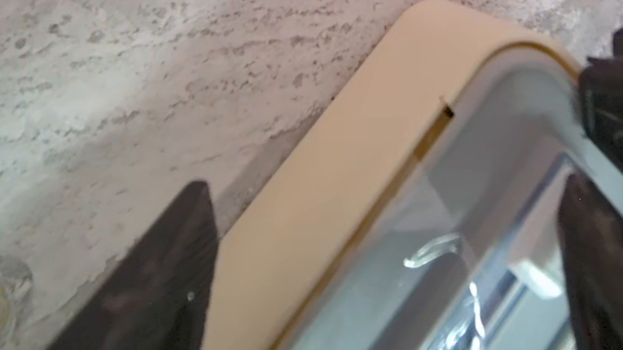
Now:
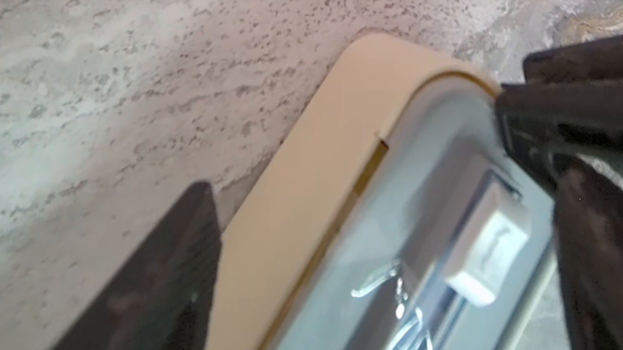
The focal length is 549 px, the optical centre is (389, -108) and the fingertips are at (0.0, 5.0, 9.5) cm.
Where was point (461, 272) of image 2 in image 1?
[524, 258]
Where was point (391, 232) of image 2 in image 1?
[451, 203]
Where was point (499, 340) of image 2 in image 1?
[557, 335]
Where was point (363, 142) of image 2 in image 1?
[426, 106]
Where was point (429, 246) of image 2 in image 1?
[491, 223]
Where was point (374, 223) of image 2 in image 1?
[433, 192]
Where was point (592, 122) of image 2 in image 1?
out of view
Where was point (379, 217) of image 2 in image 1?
[439, 186]
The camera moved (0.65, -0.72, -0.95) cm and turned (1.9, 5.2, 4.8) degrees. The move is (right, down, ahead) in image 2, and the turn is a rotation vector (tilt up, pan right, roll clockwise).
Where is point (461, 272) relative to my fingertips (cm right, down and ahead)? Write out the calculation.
Match in image 1: (524, 258)
Lens distortion: small
Without the rotation = (524, 258) rotated by (-1.9, -5.2, -4.8) degrees = (505, 266)
Shift in x = 505 − 461 = 44 px
Pixels from centre = 505 − 389 = 116 px
Depth = (focal length × move right − pixels from centre × move ahead) / shift = (549 × 0.65 − 116 × (-0.95)) / 44 = (356.85 − (-110.2)) / 44 = 467.05 / 44 = 10.6 cm
Right of the camera ≈ 1.4 cm
Down from the camera ≈ 6.9 cm
Offset = (right, down, depth) − fingertips = (1.4, 6.9, 10.6) − (0.0, 5.0, 9.5) = (1.4, 1.9, 1.1) cm
Between the fingers? no
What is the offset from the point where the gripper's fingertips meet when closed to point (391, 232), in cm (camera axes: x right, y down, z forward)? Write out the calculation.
Match in image 1: (451, 203)
Lens distortion: small
Without the rotation = (451, 203) rotated by (-1.9, -5.2, -4.8) degrees = (428, 220)
Shift in x = 428 − 391 = 37 px
Pixels from centre = 428 − 389 = 39 px
Depth = (focal length × move right − pixels from centre × move ahead) / shift = (549 × 0.65 − 39 × (-0.95)) / 37 = (356.85 − (-37.05)) / 37 = 393.9 / 37 = 10.6 cm
Right of the camera ≈ 0.0 cm
Down from the camera ≈ 6.2 cm
Offset = (right, down, depth) − fingertips = (0.0, 6.2, 10.6) − (0.0, 5.0, 9.5) = (0.0, 1.2, 1.1) cm
Between the fingers? maybe
